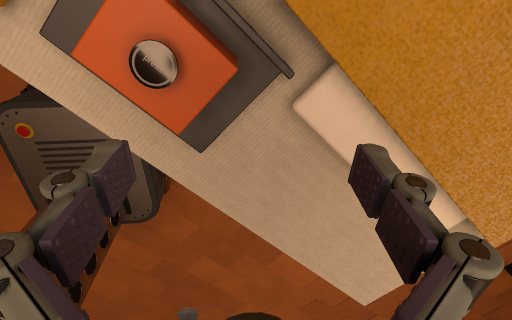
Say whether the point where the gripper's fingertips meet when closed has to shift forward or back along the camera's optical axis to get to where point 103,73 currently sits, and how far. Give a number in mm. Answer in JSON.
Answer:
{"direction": "forward", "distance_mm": 83}

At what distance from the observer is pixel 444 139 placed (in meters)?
0.30

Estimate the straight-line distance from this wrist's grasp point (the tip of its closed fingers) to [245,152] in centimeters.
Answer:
19.2

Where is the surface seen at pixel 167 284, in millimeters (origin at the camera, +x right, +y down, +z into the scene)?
(-490, 689, 1582)

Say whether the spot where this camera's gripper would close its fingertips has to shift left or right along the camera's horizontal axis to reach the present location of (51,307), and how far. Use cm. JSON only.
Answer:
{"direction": "left", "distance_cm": 4.1}

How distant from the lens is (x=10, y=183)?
1189 millimetres

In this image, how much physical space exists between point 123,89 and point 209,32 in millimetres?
86

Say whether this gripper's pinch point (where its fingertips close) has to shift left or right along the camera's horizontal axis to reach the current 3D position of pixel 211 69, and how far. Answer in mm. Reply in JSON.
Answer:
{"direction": "left", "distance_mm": 30}

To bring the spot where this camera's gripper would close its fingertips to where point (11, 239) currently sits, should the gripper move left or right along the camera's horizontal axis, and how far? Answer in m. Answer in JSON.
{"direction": "left", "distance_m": 0.062}

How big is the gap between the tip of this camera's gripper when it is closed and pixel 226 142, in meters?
0.19

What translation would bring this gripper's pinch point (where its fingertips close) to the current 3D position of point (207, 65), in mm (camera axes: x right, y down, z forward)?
(-32, -75, 85)

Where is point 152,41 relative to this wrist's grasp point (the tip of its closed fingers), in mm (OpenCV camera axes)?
(-69, -85, 65)

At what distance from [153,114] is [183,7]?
0.296ft

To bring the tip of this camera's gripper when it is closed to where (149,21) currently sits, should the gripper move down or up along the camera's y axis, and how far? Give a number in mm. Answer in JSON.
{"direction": "up", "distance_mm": 100}

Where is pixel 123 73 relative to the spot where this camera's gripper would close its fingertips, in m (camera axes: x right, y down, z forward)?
(-0.098, -0.068, 0.084)

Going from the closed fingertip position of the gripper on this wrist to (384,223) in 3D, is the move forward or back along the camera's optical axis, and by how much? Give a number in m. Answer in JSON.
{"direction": "back", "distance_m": 0.029}

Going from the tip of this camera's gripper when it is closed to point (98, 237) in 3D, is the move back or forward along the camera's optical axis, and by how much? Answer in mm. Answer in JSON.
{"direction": "back", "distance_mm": 34}

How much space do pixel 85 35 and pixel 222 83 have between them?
0.10 metres

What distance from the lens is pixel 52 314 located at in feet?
0.21

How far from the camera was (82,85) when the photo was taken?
28.1 cm
